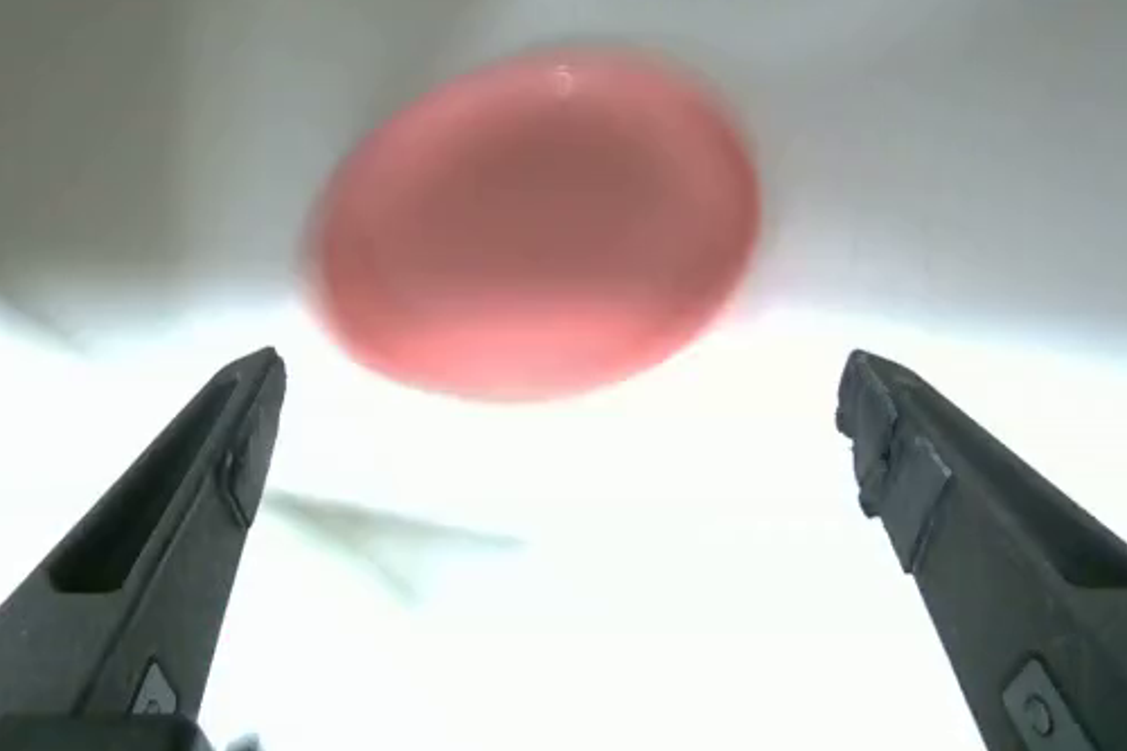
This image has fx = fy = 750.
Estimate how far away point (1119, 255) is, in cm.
20.9
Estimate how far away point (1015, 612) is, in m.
0.083
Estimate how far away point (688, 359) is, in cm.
23.2
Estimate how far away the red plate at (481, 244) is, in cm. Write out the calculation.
Physical size ~ 16.3 cm
Opposite edges: (319, 291), (752, 167)
Size in the image = sqrt((752 - 319)**2 + (291 - 167)**2) = 450 px
Distance from the camera = focal length * physical size / size in the image = 750 * 16.3 / 450 = 27.2 cm
